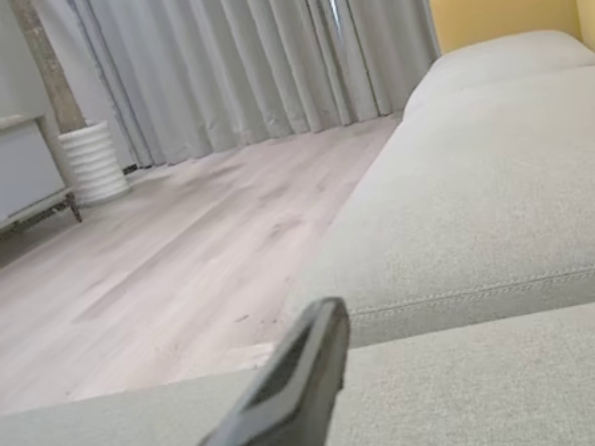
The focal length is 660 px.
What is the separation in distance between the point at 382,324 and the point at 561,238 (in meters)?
0.191

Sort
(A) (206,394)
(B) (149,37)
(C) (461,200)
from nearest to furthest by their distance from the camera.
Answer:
1. (A) (206,394)
2. (C) (461,200)
3. (B) (149,37)

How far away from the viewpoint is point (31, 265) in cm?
271.9

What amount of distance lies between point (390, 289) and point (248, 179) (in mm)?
2487

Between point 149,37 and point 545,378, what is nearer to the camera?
point 545,378

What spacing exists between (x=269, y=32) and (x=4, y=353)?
2.400 metres

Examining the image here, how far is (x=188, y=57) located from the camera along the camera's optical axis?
155.46 inches

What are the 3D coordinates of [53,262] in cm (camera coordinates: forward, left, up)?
(266.0, 85.1, -15.2)

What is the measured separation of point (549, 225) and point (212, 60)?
3480mm

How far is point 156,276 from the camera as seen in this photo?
6.915 feet

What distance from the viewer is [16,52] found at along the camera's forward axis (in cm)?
361.0

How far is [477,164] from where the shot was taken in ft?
2.787

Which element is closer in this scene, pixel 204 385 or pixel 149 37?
pixel 204 385

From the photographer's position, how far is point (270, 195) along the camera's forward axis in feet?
8.750

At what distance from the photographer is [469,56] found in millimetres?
2249

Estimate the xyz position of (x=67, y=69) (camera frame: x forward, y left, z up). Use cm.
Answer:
(390.1, 116.3, 79.4)

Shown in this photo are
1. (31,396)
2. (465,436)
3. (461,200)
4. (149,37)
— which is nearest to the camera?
(465,436)

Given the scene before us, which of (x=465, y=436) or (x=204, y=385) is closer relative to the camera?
(x=465, y=436)

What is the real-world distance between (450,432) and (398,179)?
62.6 centimetres

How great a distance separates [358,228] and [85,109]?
3387 mm

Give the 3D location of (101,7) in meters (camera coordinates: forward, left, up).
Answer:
(3.996, 1.016, 1.159)

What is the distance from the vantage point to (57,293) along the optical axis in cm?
225.9

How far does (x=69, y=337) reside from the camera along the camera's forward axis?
1840mm
